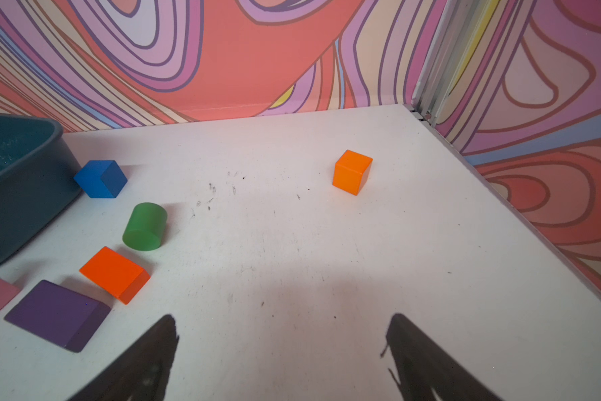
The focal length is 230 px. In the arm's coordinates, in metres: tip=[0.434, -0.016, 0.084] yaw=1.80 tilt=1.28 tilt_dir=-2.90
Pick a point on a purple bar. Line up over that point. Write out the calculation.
Purple bar: pixel (56, 313)
Where the gripper would land: (284, 372)
Gap right in the picture ≈ -0.169 m
Gap up in the picture ≈ 0.030 m
Picture right, in the arm's axes = (cos(yaw), sin(yaw)) = (cos(1.80), sin(1.80)) = (-0.227, 0.974)
Picture up, in the arm's axes = (-sin(yaw), cos(yaw)) = (-0.974, -0.227)
Move = gap right × picture right + gap up × picture up = -0.169 × (-0.227, 0.974) + 0.030 × (-0.974, -0.227) = (0.009, -0.171) m
Goal = tip + move = (0.434, -0.016) + (0.009, -0.171) = (0.443, -0.187) m
Length of the move = √(0.009² + (-0.171)²) = 0.171 m
Lined up before the move (within 0.02 m)? 0.171 ≥ 0.02, so no
